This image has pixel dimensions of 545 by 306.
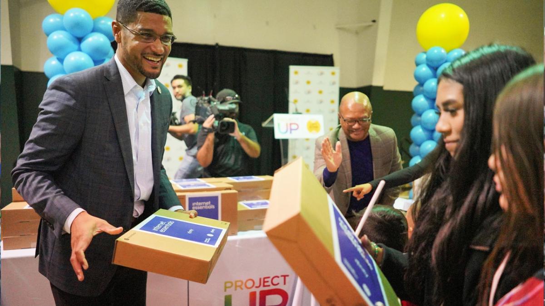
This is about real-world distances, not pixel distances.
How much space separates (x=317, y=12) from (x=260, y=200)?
4604mm

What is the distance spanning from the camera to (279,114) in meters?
4.07

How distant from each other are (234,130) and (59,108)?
193cm

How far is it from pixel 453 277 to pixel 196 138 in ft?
9.39

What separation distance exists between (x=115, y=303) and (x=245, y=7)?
5.32 metres

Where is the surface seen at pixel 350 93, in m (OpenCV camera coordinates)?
(0.48, -0.36, 2.22)

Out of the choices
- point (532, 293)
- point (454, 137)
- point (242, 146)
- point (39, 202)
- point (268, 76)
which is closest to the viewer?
point (532, 293)

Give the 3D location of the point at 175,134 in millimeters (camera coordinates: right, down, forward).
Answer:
(-924, -172, 3459)

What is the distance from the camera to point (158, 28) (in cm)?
125

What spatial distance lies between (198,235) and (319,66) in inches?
193

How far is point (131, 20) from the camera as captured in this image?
122 centimetres

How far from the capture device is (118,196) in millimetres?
1197

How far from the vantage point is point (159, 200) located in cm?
142

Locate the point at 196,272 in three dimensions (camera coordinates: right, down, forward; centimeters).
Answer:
(-21, 32, 99)

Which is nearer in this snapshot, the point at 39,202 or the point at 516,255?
the point at 516,255

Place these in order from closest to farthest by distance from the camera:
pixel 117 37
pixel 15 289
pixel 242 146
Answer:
pixel 117 37 < pixel 15 289 < pixel 242 146

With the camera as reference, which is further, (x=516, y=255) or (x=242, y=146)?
(x=242, y=146)

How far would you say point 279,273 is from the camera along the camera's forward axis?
2.20m

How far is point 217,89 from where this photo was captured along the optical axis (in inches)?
221

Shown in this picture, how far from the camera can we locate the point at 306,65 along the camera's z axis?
20.2 ft

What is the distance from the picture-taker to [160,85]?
1.47m

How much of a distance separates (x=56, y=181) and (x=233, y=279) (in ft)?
4.04

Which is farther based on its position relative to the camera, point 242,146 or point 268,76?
point 268,76
